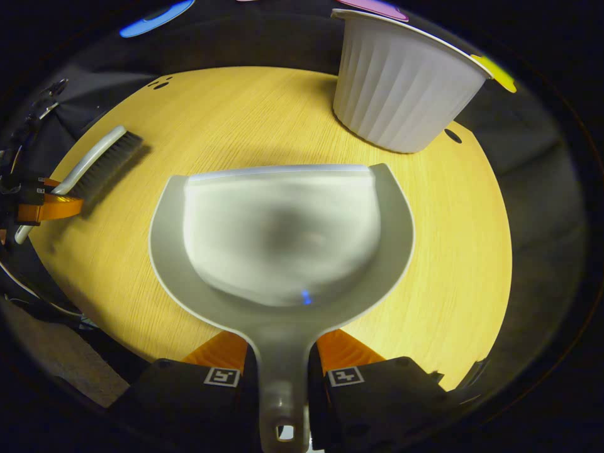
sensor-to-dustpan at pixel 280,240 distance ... 17.0 centimetres
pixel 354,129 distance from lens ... 25.6 centimetres
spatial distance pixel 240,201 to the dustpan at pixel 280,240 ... 5.5 centimetres
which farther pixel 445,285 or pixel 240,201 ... pixel 445,285
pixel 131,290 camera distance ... 16.1 centimetres
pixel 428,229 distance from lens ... 22.8 centimetres
